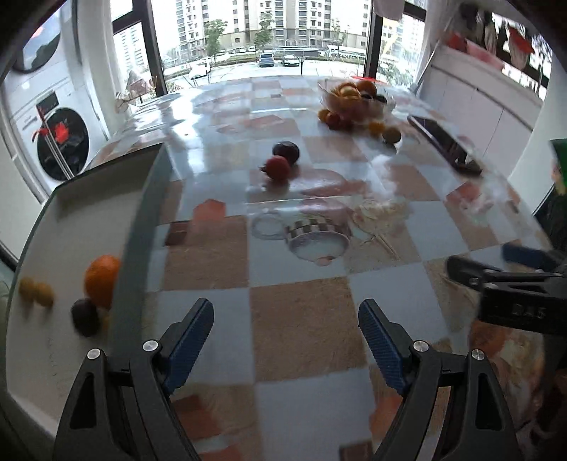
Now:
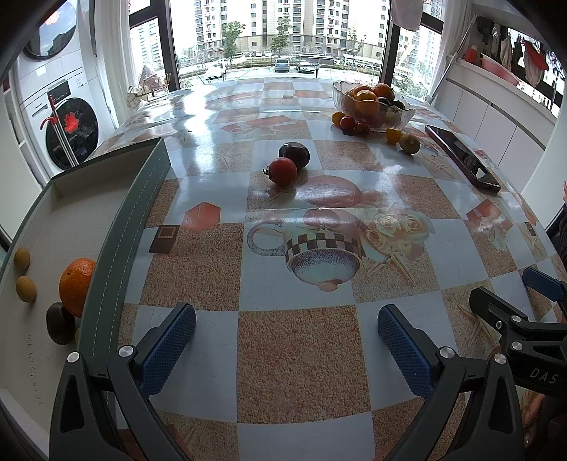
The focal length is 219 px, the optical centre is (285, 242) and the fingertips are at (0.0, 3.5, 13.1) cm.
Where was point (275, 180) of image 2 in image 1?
[271, 176]
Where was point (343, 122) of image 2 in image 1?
[328, 118]
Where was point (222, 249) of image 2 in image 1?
[230, 238]
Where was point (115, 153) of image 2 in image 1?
[118, 161]
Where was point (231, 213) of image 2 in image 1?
[234, 207]
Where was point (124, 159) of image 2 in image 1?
[127, 165]
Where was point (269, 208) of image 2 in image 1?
[267, 200]
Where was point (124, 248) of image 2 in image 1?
[141, 245]
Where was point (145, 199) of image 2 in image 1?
[155, 200]
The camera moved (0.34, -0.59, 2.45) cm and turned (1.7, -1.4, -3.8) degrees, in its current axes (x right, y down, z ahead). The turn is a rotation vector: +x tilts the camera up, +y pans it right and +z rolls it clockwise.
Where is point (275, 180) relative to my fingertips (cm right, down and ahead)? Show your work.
Same point in image 1: (271, 176)
Lens distortion: small
Corrected for the turn = (271, 176) rotated by (-1.7, 1.4, 3.8) degrees = (281, 182)
Parallax in x = 281 - 275 = 6 px, too small to triangulate
Depth ~ 16.8 cm
Right of the camera = (x - centre x) * depth / focal length = (275 - 285) * 16.8 / 219 = -0.8 cm
Down from the camera = (y - centre y) * depth / focal length = (180 - 242) * 16.8 / 219 = -4.8 cm
From the fingertips = (right, down, depth) - fingertips = (-0.8, -4.8, 16.8) - (0.0, 3.5, 13.1) = (-0.8, -8.3, 3.7) cm
Between the fingers? no
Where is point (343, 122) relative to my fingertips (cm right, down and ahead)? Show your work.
Same point in image 1: (328, 118)
Lens distortion: too large to triangulate
Depth ~ 24.2 cm
Right of the camera ~ 7.4 cm
Down from the camera ~ -15.3 cm
From the fingertips = (right, down, depth) - fingertips = (7.4, -15.3, 24.2) - (0.0, 3.5, 13.1) = (7.4, -18.8, 11.1) cm
Between the fingers? no
